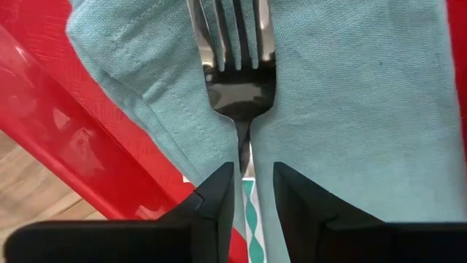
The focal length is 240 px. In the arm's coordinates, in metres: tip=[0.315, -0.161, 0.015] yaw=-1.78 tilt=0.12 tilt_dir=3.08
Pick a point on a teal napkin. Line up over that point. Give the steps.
Teal napkin: pixel (350, 109)
Where the gripper would land: (256, 170)
Offset right in the image ≈ 0.040 m
Offset up in the image ≈ 0.029 m
Image right, in the arm's axes = (cos(yaw), sin(yaw)) = (cos(-1.78), sin(-1.78)) = (-0.208, -0.978)
Image up, in the arm's axes = (-sin(yaw), cos(yaw)) = (0.978, -0.208)
Move = offset right × image right + offset up × image up = 0.040 × (-0.208, -0.978) + 0.029 × (0.978, -0.208) = (0.020, -0.045) m
Goal = tip + move = (0.315, -0.161) + (0.020, -0.045) = (0.335, -0.206) m
Distance to move = √(0.020² + (-0.045)²) = 0.049 m
Lined up before moving (within 0.02 m)? 0.049 ≥ 0.02, so no
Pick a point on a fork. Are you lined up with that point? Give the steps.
Fork: pixel (237, 87)
Where the gripper would land: (256, 170)
Offset right in the image ≈ -0.009 m
Offset up in the image ≈ 0.040 m
Image right, in the arm's axes = (cos(yaw), sin(yaw)) = (cos(-1.78), sin(-1.78)) = (-0.208, -0.978)
Image up, in the arm's axes = (-sin(yaw), cos(yaw)) = (0.978, -0.208)
Move = offset right × image right + offset up × image up = -0.009 × (-0.208, -0.978) + 0.040 × (0.978, -0.208) = (0.041, 0.000) m
Goal = tip + move = (0.315, -0.161) + (0.041, 0.000) = (0.356, -0.161) m
Distance to move = √(0.041² + 0.000²) = 0.041 m
Lined up (within 0.02 m)? 0.041 ≥ 0.02, so no
